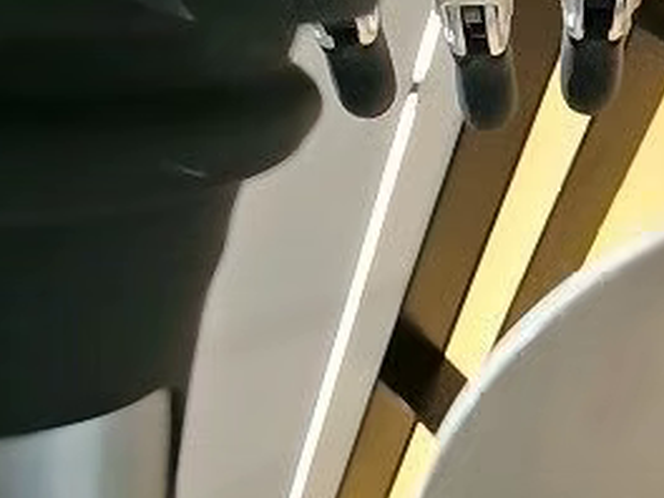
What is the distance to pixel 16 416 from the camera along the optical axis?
6.8cm

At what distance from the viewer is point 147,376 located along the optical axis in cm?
7.2

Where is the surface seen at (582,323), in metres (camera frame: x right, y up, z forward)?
(0.065, -0.019, 0.198)

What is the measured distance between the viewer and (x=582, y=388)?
20.9 centimetres

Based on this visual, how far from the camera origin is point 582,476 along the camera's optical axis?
0.738 feet

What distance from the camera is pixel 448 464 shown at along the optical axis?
20.6 cm

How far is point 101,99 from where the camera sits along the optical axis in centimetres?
5.8

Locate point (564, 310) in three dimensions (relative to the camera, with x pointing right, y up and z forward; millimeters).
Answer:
(59, -16, 195)

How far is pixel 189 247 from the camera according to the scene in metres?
0.07

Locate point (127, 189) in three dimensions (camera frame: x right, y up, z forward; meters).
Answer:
(-0.014, 0.004, 0.062)

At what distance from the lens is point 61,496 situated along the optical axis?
0.239 feet

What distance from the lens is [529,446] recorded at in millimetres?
214
